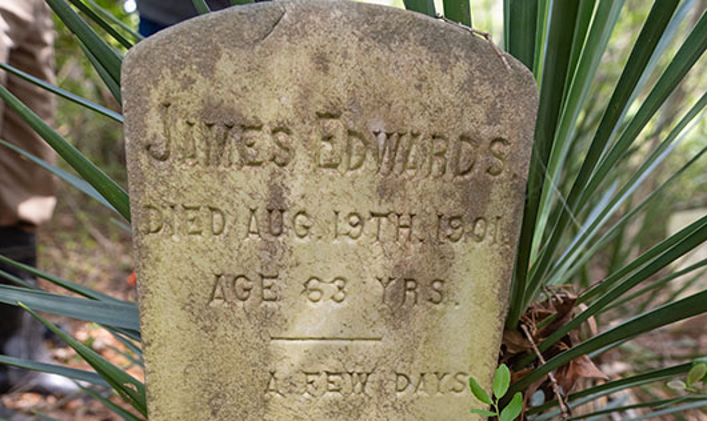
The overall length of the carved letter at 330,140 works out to 0.045 metres.
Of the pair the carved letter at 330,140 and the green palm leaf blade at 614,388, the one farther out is the green palm leaf blade.
